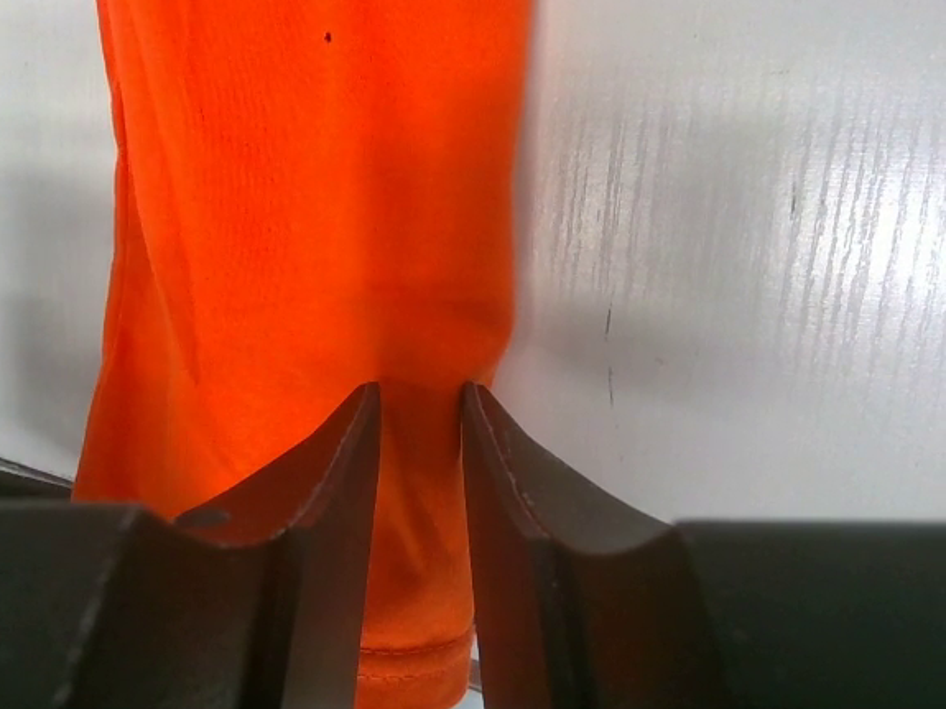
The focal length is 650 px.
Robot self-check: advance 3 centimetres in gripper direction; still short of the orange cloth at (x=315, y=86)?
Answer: yep
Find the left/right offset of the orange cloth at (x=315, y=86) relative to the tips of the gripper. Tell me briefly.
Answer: Estimate: 2.7 centimetres to the left.
